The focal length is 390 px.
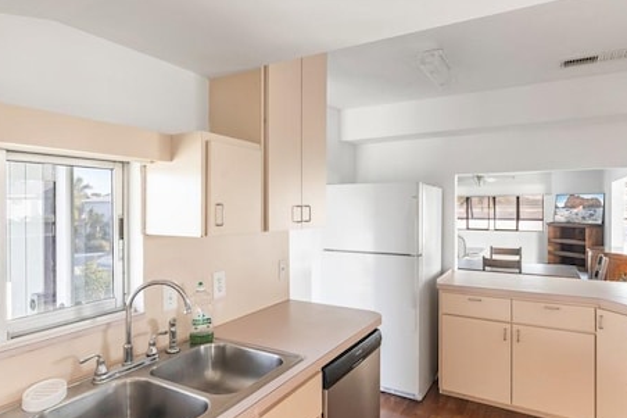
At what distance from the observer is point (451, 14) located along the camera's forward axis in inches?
52.5

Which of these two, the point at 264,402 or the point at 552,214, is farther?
the point at 552,214

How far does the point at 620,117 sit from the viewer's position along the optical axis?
281cm

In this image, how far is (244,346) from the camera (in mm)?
1665

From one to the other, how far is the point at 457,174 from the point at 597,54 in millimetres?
1333

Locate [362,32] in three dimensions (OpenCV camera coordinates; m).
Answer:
(0.18, -0.66, 1.47)

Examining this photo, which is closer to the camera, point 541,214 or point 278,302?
point 278,302

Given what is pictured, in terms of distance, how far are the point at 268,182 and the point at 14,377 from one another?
116cm

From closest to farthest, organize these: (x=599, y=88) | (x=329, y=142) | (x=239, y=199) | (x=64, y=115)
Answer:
(x=64, y=115)
(x=239, y=199)
(x=599, y=88)
(x=329, y=142)

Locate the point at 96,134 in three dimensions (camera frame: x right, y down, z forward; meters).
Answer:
(-0.72, -0.25, 1.25)

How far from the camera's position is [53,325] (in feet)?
4.43

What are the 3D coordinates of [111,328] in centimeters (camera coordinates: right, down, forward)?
(-77, 45, 147)

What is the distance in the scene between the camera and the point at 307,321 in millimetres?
2030

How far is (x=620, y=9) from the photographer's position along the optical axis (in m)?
1.81

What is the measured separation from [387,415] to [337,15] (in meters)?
2.60

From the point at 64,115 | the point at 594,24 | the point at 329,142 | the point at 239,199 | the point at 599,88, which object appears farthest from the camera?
the point at 329,142

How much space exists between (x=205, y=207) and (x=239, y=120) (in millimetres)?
558

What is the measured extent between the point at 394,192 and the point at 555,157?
4.24ft

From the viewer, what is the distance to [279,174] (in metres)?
1.91

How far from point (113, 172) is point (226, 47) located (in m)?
0.69

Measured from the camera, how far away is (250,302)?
7.14 ft

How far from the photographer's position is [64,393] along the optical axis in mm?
1192
